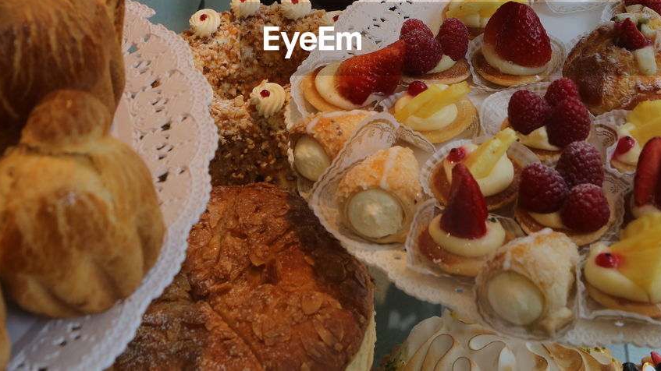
<question>Camera-to-crusty bread loaf near <67, 211> range?
A. 1.718 m
B. 1.055 m
C. 0.648 m</question>
<answer>C</answer>
<question>Camera-to-point at <472, 130> range?
A. 0.501 m
B. 0.922 m</question>
<answer>B</answer>
<question>Camera-to-point at <80, 258> range?
A. 0.229 m
B. 0.387 m
C. 0.656 m</question>
<answer>C</answer>
<question>Camera-to-point at <86, 146> range?
A. 0.660 m
B. 0.976 m</question>
<answer>A</answer>
<question>Camera-to-point at <369, 139> range?
A. 0.876 m
B. 0.546 m</question>
<answer>A</answer>
